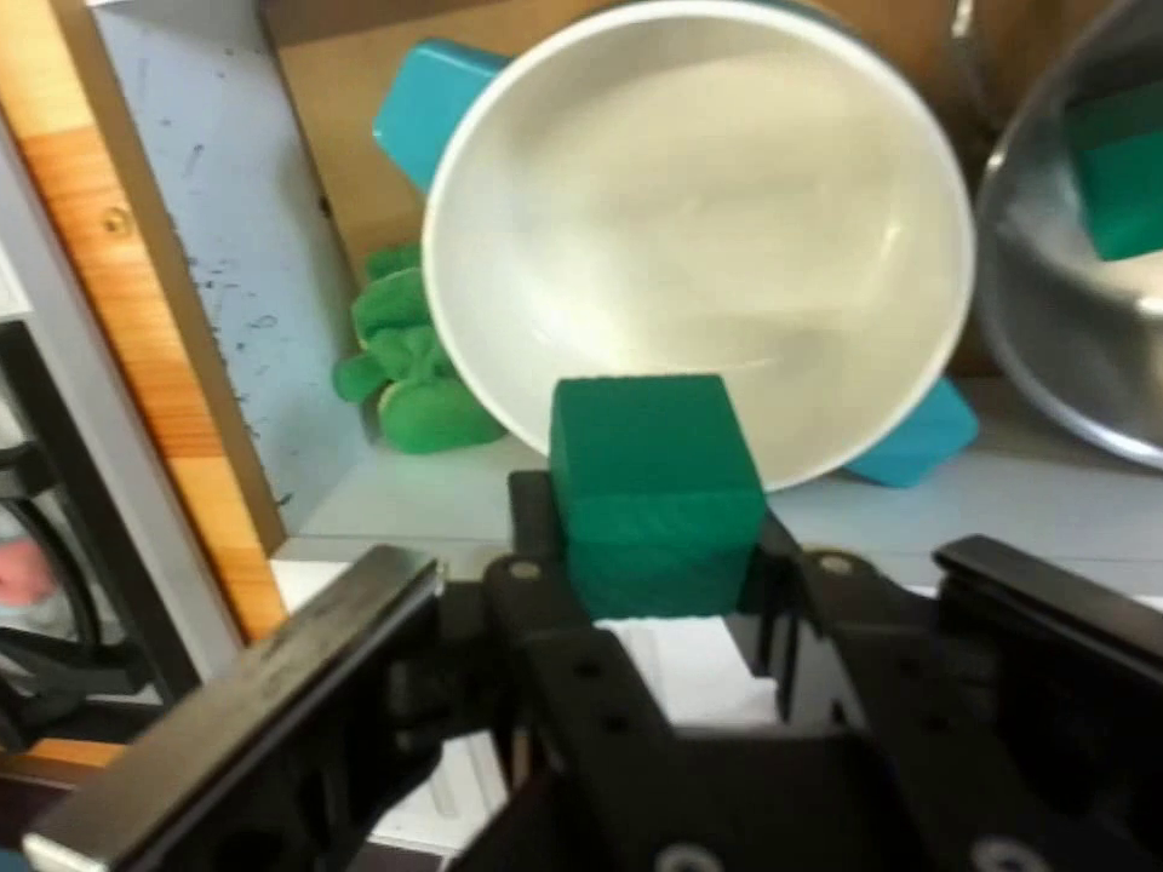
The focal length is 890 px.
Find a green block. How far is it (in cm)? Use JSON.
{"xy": [657, 471], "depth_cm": 14.5}
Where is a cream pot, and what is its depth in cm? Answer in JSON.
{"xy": [699, 218], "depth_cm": 25.2}
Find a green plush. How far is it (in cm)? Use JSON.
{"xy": [425, 374], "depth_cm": 29.0}
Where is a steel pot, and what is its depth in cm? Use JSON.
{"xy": [1038, 340], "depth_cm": 20.2}
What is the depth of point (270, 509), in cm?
26.0
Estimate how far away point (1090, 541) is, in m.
0.197
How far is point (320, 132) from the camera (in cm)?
28.4
